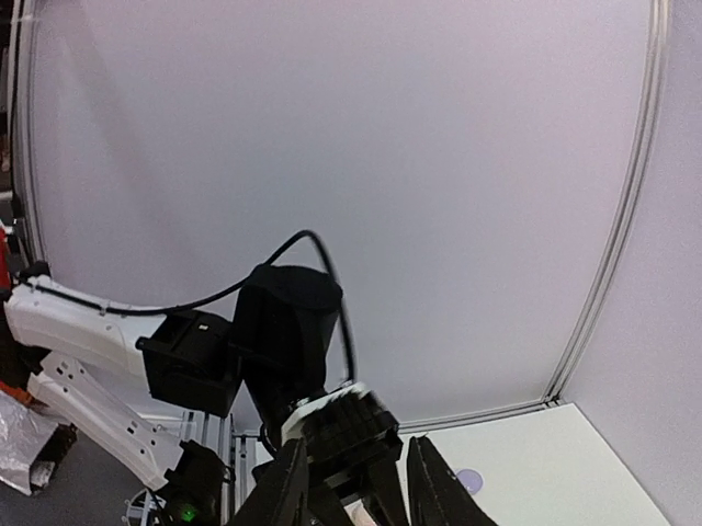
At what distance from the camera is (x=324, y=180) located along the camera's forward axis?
19.14 inches

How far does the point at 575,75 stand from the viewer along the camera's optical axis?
18.91 inches

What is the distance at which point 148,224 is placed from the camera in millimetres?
461

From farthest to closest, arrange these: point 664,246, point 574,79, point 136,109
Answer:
point 664,246
point 574,79
point 136,109

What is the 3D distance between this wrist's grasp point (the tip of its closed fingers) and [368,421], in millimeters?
64

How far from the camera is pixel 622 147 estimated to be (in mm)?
552

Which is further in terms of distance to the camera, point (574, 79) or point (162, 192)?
point (574, 79)

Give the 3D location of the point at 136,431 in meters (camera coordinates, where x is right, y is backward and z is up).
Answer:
(-0.243, -0.344, -0.191)

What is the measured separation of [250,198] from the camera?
1.565 ft

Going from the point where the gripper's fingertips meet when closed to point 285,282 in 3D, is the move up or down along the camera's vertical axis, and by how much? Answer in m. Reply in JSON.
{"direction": "up", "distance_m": 0.038}

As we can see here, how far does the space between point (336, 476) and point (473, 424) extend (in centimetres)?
56.3

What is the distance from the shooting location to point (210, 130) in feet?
1.409

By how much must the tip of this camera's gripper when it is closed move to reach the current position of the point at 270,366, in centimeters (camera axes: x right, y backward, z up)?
(-6.0, -16.3, -2.2)

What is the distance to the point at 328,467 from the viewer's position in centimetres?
20.2

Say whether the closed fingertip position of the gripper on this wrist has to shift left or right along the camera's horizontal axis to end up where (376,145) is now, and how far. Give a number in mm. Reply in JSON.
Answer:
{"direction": "right", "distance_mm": 31}

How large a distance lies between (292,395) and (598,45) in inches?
26.88

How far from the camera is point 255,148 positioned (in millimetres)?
451

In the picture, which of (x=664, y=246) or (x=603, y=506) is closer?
(x=603, y=506)

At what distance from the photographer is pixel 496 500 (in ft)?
1.625

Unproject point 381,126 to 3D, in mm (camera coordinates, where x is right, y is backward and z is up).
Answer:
(38, -470, 177)

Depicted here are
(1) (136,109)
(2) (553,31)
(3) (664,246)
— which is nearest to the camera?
(1) (136,109)

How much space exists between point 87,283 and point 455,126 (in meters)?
0.593

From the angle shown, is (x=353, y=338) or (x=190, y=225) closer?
(x=190, y=225)

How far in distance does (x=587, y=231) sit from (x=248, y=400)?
694mm

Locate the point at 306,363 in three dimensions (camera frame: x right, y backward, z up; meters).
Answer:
(-0.032, -0.253, -0.071)

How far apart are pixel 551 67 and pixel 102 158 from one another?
2.181 ft

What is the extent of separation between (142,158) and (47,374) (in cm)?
29.1
